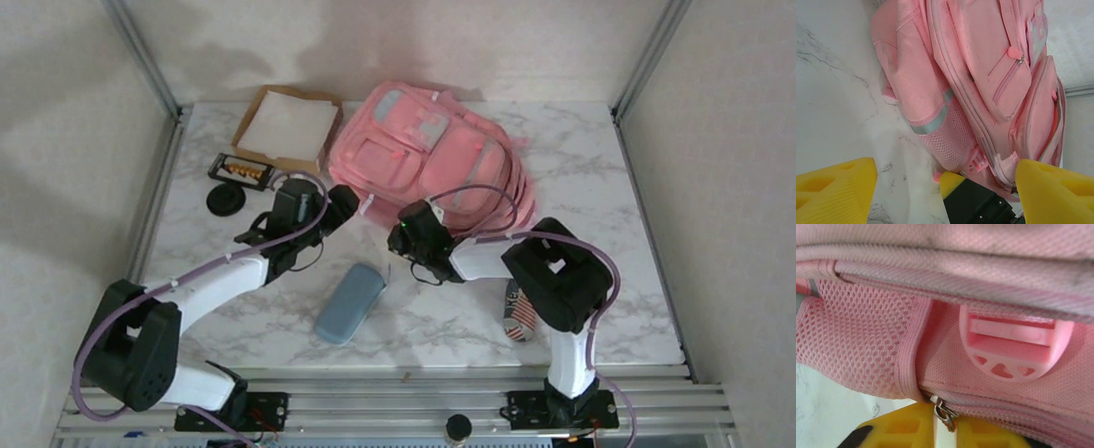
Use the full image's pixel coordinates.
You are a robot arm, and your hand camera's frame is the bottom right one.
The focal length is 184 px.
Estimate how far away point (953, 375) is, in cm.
6.9
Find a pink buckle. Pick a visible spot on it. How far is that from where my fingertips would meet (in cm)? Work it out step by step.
Where the fingertips would meet: pixel (946, 408), depth ~ 9.3 cm
Pink buckle: pixel (1012, 350), depth ~ 5.8 cm
Ahead = object depth - fingertip depth = 5.8 - 9.3 = -3.5 cm
Right of the fingertips ~ 2.1 cm
Down from the fingertips ~ -3.2 cm
Total distance = sqrt(ahead**2 + right**2 + down**2) = sqrt((-3.5)**2 + 2.1**2 + (-3.2)**2) = 5.2 cm
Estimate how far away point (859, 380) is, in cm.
8.0
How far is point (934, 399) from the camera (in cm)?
7.3
